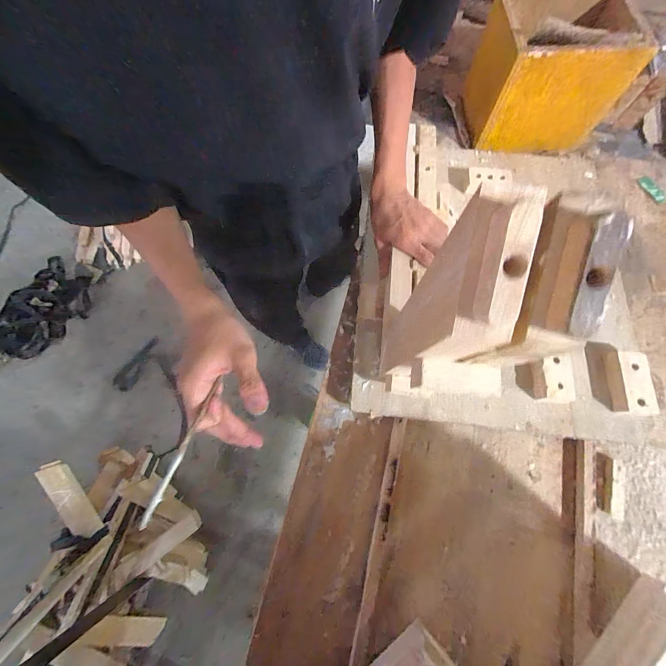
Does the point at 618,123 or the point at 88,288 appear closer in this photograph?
the point at 618,123

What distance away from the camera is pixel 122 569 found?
860 mm

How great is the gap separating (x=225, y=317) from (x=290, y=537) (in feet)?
0.996

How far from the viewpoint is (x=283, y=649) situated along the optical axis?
1.105 feet

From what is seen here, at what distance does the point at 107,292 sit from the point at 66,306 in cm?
19.1

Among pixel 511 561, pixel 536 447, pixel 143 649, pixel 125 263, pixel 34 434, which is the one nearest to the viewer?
pixel 511 561

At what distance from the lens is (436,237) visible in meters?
0.410

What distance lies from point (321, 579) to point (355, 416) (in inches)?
7.94

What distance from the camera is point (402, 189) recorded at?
41.1 cm

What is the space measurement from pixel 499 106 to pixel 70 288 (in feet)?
5.781

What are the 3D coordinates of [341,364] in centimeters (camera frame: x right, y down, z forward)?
(1.3, 4.9, 46.0)

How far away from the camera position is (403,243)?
406 millimetres

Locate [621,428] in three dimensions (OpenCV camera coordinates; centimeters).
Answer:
(38.8, 12.9, 39.4)

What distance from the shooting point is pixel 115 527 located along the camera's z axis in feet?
2.899

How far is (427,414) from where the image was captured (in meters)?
0.401

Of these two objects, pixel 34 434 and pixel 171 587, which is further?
pixel 34 434

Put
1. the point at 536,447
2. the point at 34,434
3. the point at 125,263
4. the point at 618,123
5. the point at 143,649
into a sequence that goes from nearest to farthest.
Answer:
1. the point at 536,447
2. the point at 618,123
3. the point at 143,649
4. the point at 34,434
5. the point at 125,263

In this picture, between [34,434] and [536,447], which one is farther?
[34,434]

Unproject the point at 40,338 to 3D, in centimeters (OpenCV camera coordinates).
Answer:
(-129.2, 2.3, 129.3)

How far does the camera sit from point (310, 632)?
346 mm

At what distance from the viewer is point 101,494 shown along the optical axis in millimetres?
882

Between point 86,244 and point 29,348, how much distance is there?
1.696 feet

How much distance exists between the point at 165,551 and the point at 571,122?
1398mm
